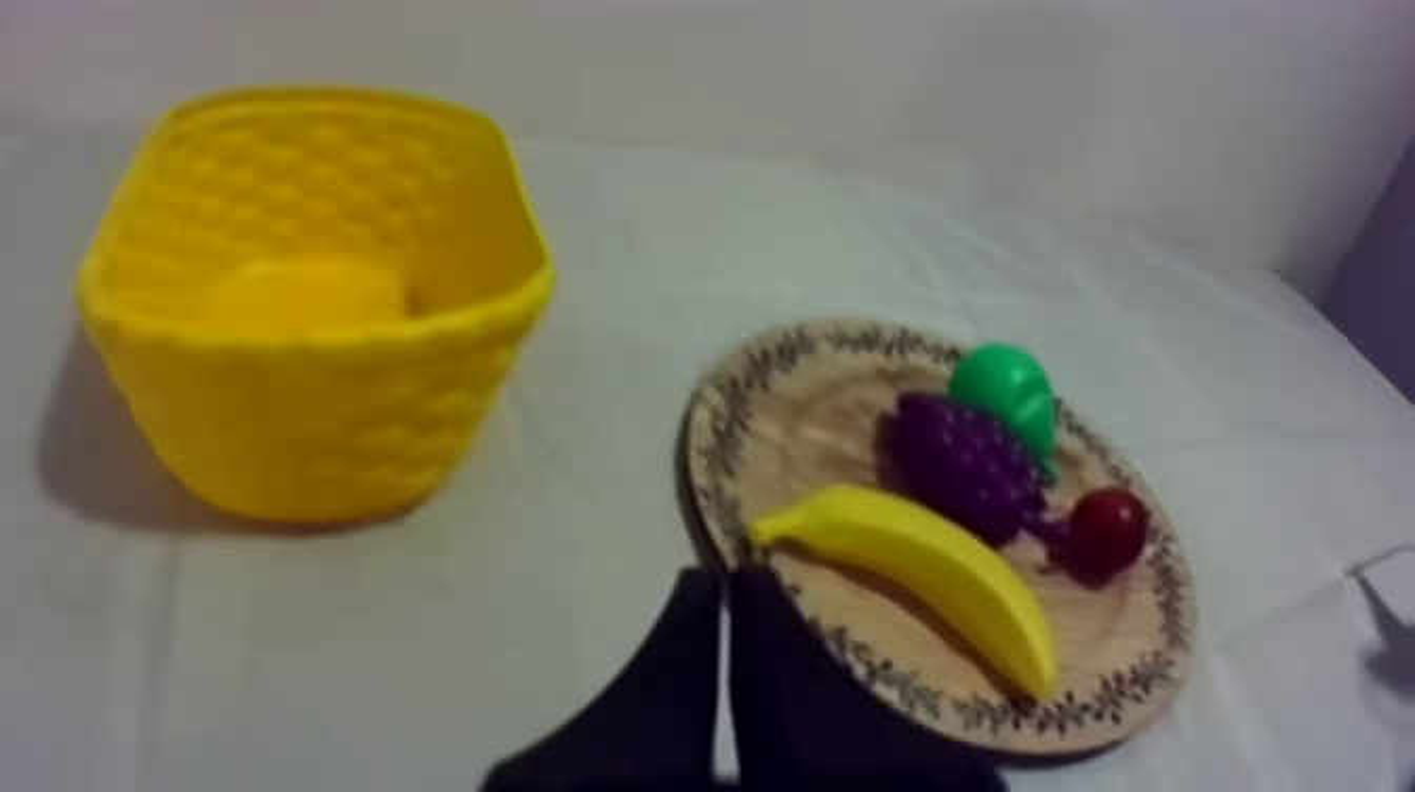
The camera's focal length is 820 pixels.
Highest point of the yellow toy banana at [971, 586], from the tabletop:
0.04 metres
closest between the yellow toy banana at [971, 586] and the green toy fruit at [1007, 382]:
the yellow toy banana
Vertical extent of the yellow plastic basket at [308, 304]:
0.11 metres
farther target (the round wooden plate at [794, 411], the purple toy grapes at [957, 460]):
the round wooden plate
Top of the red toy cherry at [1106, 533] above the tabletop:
0.05 metres
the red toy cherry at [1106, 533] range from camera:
0.41 metres
